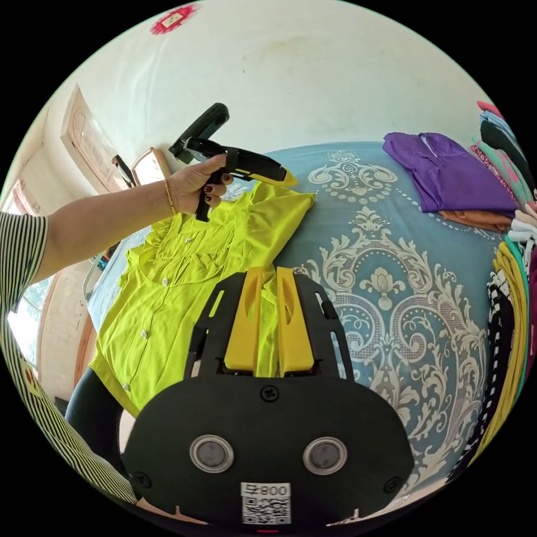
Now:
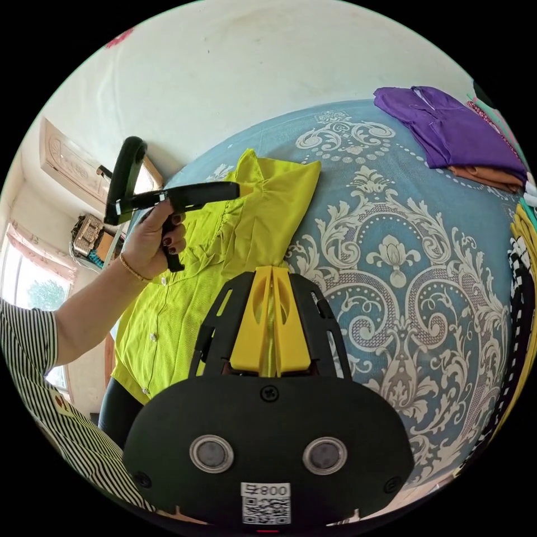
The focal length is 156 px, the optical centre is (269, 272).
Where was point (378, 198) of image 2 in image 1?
[375, 236]
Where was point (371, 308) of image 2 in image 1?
[361, 325]
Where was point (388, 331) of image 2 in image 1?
[375, 345]
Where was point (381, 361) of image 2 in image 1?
[368, 371]
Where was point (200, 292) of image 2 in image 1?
[203, 297]
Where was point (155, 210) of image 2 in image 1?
moved
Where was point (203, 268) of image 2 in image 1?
[211, 277]
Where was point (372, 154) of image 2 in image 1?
[374, 196]
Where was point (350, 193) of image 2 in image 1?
[351, 229]
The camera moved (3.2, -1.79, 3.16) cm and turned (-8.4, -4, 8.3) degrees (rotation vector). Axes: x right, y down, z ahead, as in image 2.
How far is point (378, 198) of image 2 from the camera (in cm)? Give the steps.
In image 1: (375, 236)
Lens distortion: too large to triangulate
Estimated depth ≈ 22.0 cm
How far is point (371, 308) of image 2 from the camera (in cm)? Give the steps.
In image 1: (361, 325)
Lens distortion: too large to triangulate
Estimated depth ≈ 17.7 cm
